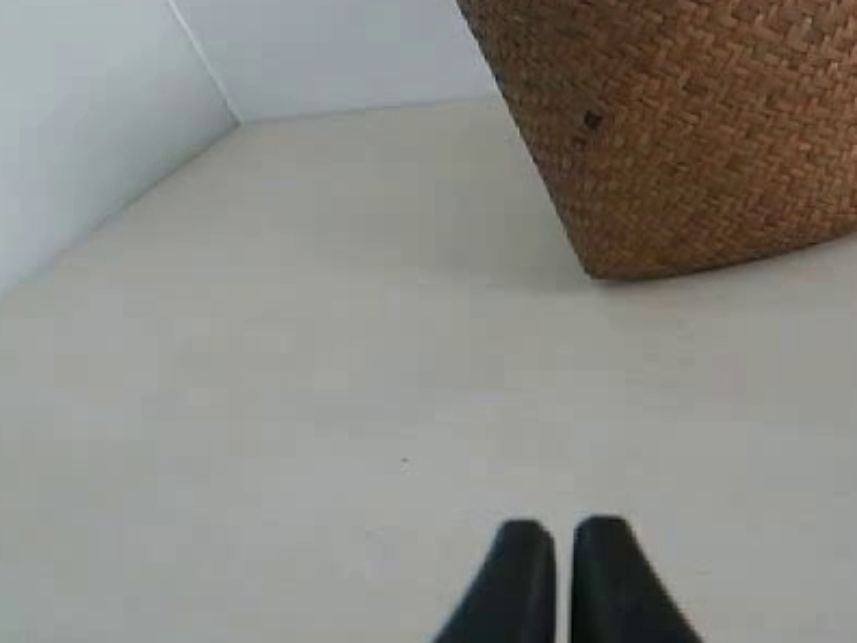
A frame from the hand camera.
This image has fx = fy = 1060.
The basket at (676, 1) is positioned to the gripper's right.
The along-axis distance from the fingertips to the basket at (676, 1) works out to 14.8 in.
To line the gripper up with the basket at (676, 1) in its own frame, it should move 2.0 in right and 1.4 in up.
